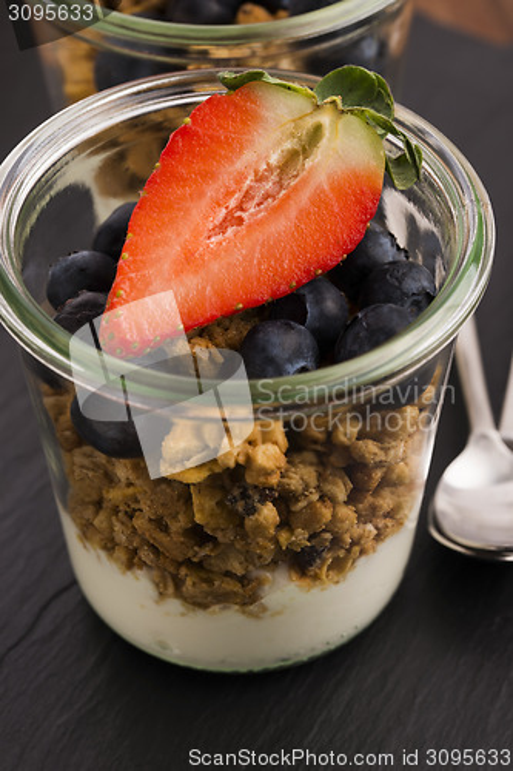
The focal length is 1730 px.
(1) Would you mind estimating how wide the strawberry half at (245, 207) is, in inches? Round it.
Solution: It's about 1 inch across.
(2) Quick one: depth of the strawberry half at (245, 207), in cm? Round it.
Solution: I'd say 25 centimetres.
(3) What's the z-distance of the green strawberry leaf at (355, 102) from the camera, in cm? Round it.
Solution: That's 26 centimetres.
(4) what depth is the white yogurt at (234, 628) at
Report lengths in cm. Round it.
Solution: Depth: 27 centimetres.
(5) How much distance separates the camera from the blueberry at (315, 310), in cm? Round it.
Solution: I'd estimate 25 centimetres.
